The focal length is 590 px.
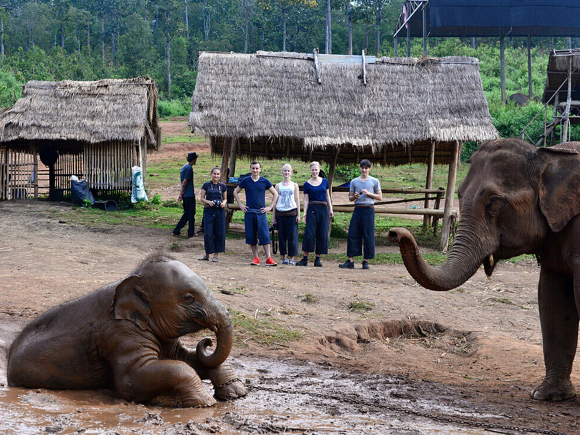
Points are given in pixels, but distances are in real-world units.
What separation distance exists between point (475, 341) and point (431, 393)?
2236mm

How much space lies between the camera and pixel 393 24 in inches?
2233

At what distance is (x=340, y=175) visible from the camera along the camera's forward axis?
80.2 feet

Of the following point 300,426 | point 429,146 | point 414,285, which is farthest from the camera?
point 429,146

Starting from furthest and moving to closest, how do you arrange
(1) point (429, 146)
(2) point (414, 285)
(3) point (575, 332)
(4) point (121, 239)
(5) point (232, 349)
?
1. (1) point (429, 146)
2. (4) point (121, 239)
3. (2) point (414, 285)
4. (5) point (232, 349)
5. (3) point (575, 332)

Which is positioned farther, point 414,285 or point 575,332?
point 414,285

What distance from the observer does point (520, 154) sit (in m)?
4.67

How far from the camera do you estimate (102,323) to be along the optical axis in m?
4.47

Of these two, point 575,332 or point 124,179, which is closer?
point 575,332

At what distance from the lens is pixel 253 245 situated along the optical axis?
11159mm

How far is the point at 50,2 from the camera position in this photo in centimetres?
7010

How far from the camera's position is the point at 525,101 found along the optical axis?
122 feet

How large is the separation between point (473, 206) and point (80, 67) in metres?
46.3

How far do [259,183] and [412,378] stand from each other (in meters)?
6.23

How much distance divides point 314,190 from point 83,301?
702 centimetres

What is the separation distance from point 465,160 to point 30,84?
61.2 ft

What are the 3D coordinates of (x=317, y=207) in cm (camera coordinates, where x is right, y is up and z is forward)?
(53, 20, 1133)

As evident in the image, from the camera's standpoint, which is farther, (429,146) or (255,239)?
(429,146)

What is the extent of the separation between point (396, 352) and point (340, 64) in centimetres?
976

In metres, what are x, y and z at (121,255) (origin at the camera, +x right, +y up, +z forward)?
(-3.04, -0.69, 10.66)

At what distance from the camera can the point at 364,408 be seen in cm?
442

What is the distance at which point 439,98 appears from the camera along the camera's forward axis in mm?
14378

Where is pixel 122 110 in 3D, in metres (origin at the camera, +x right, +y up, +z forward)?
(-5.17, 3.31, 18.26)
